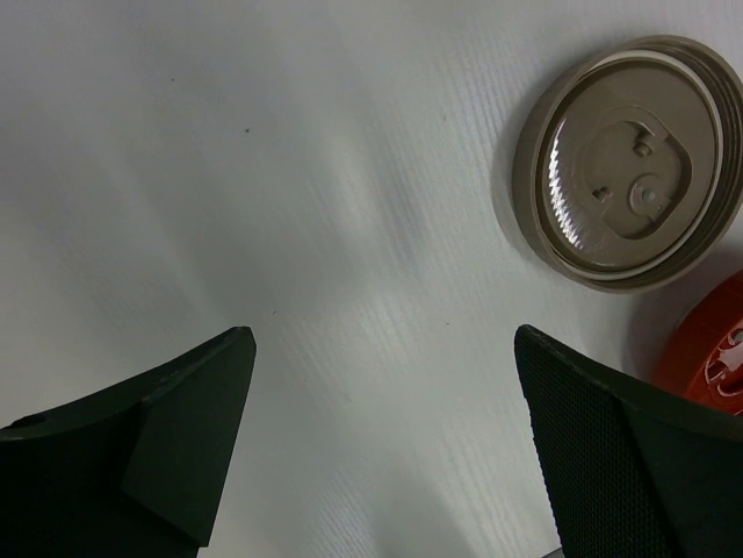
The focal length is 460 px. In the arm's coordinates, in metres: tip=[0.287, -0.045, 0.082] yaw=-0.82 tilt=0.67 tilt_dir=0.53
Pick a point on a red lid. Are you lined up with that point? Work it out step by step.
Red lid: at (711, 349)
Spot straight below the gripper: (357, 289)
Gap right in the image ≈ 0.161 m
Gap up in the image ≈ -0.027 m
Image right, in the arm's axes = (cos(yaw), sin(yaw)) = (cos(-0.82), sin(-0.82)) = (0.682, -0.731)
Image up, in the arm's axes = (-sin(yaw), cos(yaw)) = (0.731, 0.682)
Move = gap right × image right + gap up × image up = 0.161 × (0.682, -0.731) + (-0.027) × (0.731, 0.682) = (0.090, -0.136) m
New position = tip + move = (0.287, -0.045) + (0.090, -0.136) = (0.377, -0.181) m
Distance to move = √(0.090² + (-0.136)²) = 0.163 m
Lined up (within 0.02 m)? 0.163 ≥ 0.02, so no
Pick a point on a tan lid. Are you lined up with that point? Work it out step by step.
Tan lid: at (633, 163)
Spot straight below the gripper: (357, 289)
Gap right in the image ≈ 0.135 m
Gap up in the image ≈ 0.058 m
Image right, in the arm's axes = (cos(yaw), sin(yaw)) = (cos(-0.82), sin(-0.82)) = (0.682, -0.731)
Image up, in the arm's axes = (-sin(yaw), cos(yaw)) = (0.731, 0.682)
Move = gap right × image right + gap up × image up = 0.135 × (0.682, -0.731) + 0.058 × (0.731, 0.682) = (0.134, -0.059) m
New position = tip + move = (0.287, -0.045) + (0.134, -0.059) = (0.421, -0.104) m
Distance to move = √(0.134² + (-0.059)²) = 0.146 m
Lined up (within 0.02 m)? 0.146 ≥ 0.02, so no
